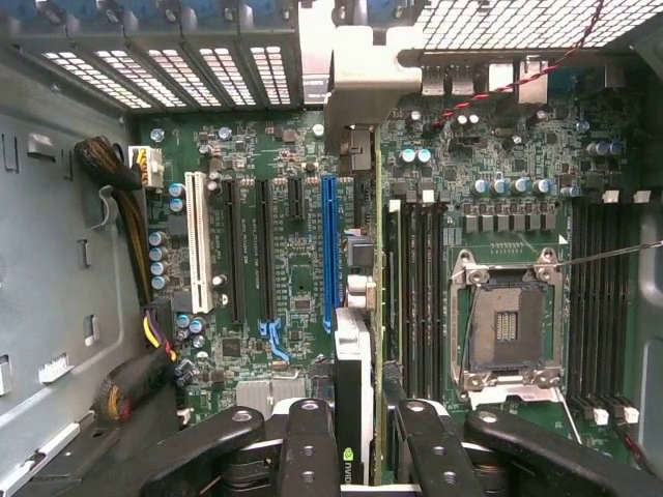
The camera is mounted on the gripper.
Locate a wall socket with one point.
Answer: I can't spot any wall socket.
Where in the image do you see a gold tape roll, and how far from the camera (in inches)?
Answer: I can't see the gold tape roll here.
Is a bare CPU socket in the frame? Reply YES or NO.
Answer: YES
